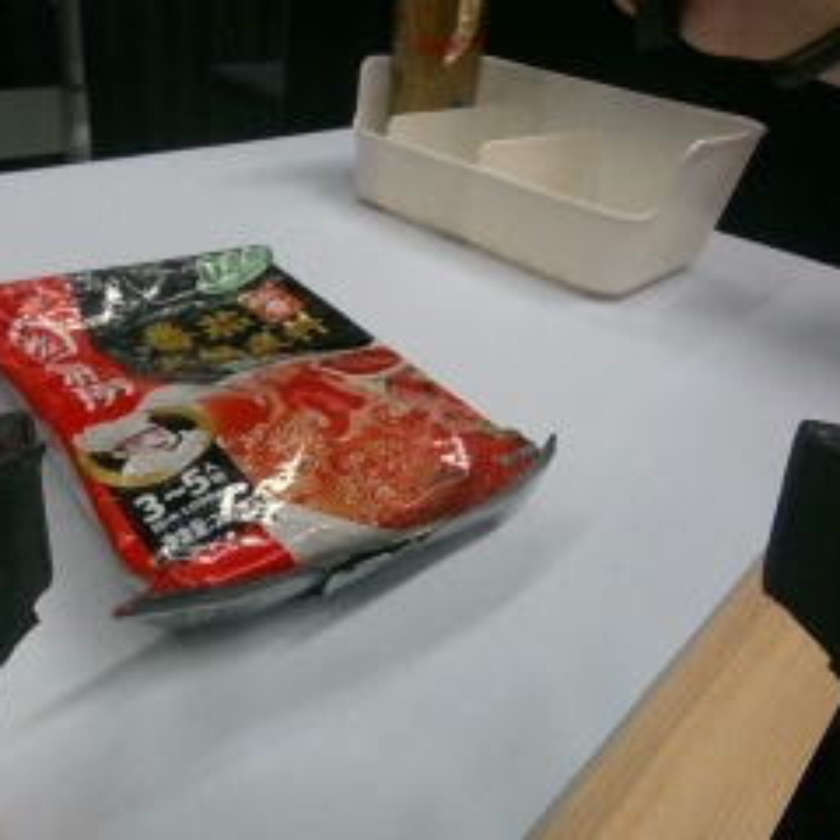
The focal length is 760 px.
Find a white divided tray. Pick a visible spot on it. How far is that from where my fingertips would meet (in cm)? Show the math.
Where the fingertips would meet: pixel (401, 471), depth ~ 11.4 cm
White divided tray: pixel (579, 173), depth ~ 53.6 cm
Forward = object depth - fingertip depth = 53.6 - 11.4 = 42.2 cm
Right of the fingertips ~ 16.2 cm
Down from the fingertips ~ -18.3 cm
Straight-line distance = sqrt(forward**2 + right**2 + down**2) = sqrt(42.2**2 + 16.2**2 + (-18.3)**2) = 48.8 cm
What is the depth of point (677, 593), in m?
0.246
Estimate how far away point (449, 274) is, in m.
0.447
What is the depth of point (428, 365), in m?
0.354
